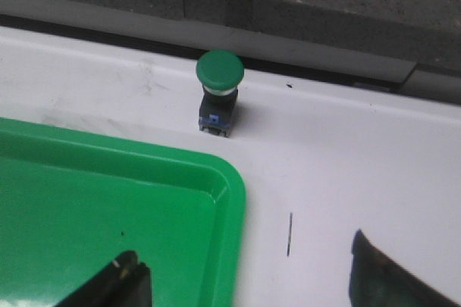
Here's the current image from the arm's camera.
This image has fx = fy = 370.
### From the camera's view, does the green button sit to the right or to the left of the green tray at column 86, row 197?
Right

### Considering only the image's vertical axis, to reach the green button, which way does the green tray at column 86, row 197 need to move?
Up

### Does pushing the gripper 40 centimetres ahead make its fingertips overshoot the green tray at column 86, row 197?
Yes

